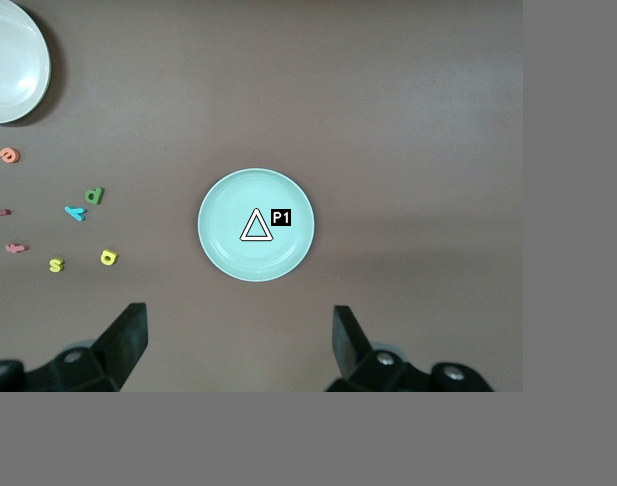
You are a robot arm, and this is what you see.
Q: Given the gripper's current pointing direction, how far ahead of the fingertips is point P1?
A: 15.5 in
